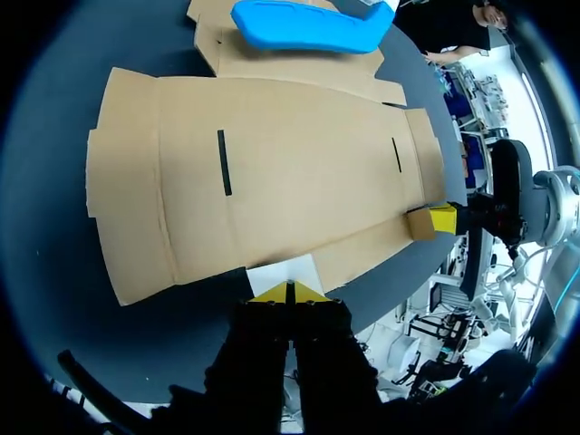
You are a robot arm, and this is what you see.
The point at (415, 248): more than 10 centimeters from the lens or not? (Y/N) Y.
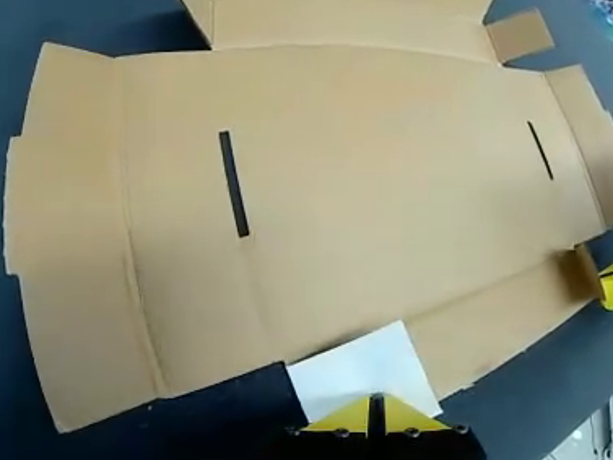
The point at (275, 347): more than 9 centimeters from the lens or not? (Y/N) Y.
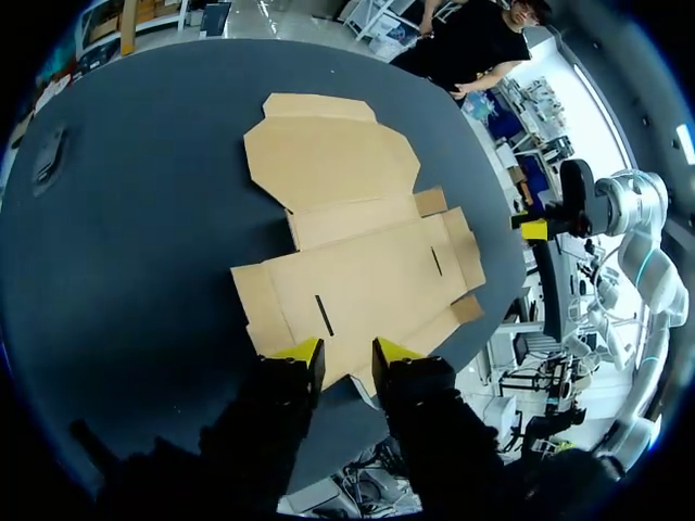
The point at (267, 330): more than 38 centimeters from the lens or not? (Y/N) N.
